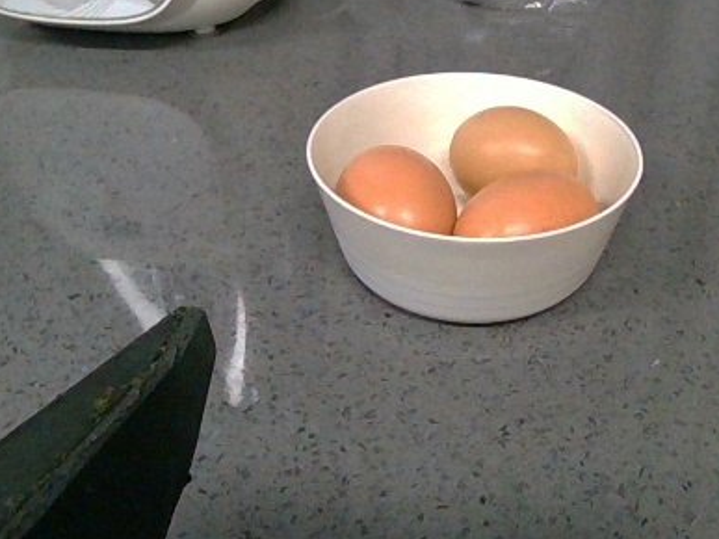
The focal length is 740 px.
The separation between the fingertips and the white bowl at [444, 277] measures 13.4 cm.
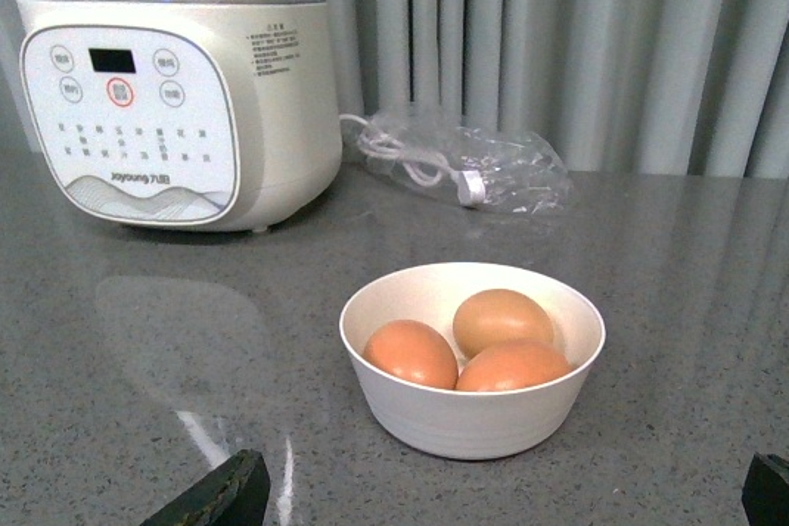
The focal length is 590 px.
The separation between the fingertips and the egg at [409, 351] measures 15.9 cm.
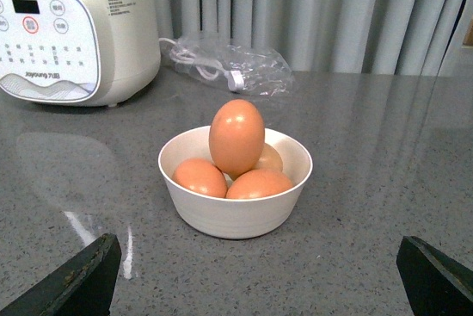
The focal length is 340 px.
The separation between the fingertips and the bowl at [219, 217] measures 13.7 cm.
